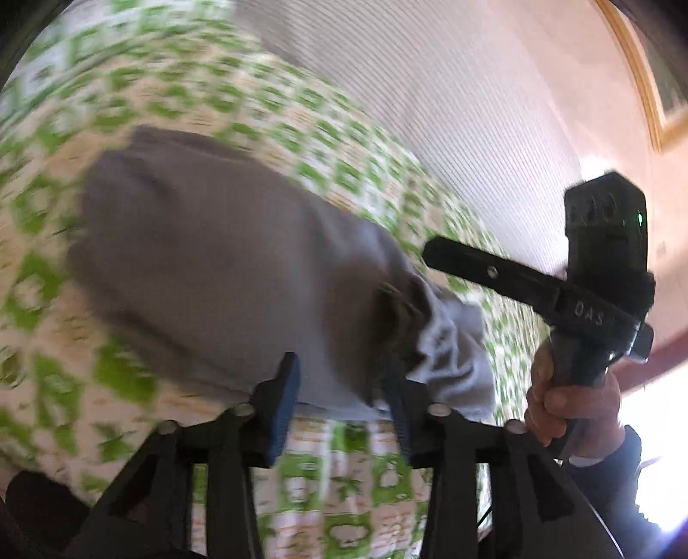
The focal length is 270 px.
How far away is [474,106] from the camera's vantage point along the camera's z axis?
1.053 ft

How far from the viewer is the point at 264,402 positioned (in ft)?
0.27

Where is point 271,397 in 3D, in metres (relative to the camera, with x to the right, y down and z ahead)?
(-0.024, 0.036, 0.084)

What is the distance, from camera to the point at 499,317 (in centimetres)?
36.7

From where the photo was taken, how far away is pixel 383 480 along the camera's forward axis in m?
0.17

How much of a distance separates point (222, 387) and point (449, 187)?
0.50 metres

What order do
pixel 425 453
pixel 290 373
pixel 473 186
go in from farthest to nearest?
pixel 473 186 → pixel 290 373 → pixel 425 453

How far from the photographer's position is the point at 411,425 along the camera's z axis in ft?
0.24

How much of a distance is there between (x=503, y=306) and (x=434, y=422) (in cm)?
40.9

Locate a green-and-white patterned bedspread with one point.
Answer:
(300,137)

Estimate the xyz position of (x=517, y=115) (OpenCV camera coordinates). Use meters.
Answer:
(0.308, -0.308, 0.308)

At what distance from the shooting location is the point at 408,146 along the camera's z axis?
407 mm

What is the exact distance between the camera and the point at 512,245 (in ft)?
1.83

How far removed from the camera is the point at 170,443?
0.06 m

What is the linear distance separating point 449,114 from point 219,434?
48.6 centimetres

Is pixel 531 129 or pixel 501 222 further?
pixel 501 222

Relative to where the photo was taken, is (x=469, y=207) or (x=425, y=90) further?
(x=469, y=207)

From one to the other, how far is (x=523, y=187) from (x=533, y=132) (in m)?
0.13
